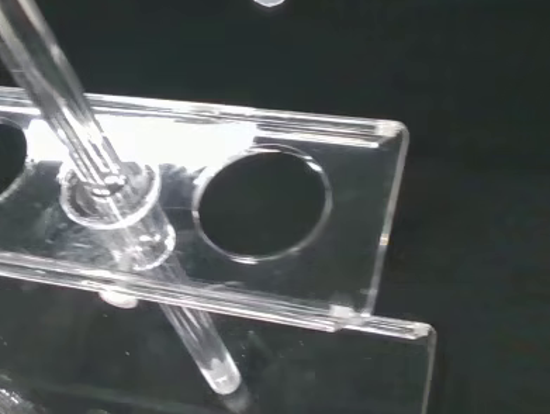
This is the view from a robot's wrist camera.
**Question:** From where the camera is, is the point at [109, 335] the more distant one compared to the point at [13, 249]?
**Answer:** yes

